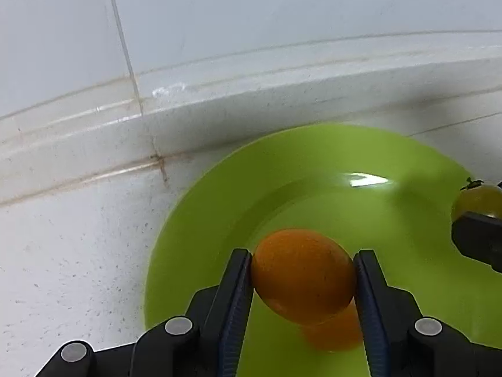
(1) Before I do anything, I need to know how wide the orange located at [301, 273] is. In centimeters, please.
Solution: Approx. 3.3 centimeters
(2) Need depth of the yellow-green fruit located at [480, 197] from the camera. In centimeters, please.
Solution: Approx. 13.9 centimeters
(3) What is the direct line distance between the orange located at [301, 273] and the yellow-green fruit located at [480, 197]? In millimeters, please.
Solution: Approx. 87 millimeters
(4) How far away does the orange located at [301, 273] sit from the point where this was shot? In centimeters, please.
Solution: Approx. 9.9 centimeters
